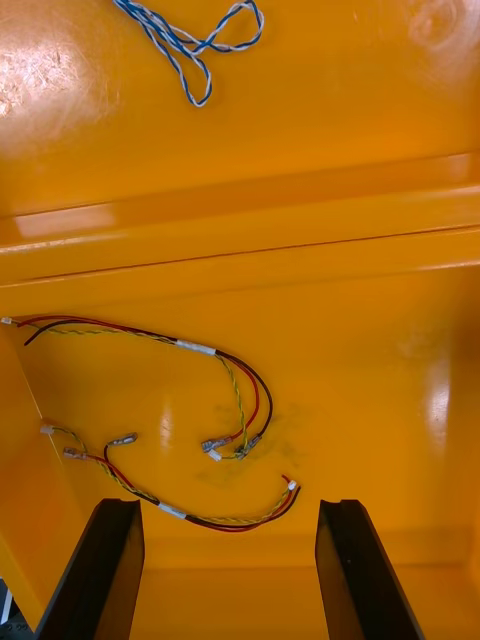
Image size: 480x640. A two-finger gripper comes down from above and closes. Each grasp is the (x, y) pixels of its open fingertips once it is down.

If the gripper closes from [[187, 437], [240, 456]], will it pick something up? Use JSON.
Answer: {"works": true}

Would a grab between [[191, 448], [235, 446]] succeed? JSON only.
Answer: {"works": true}

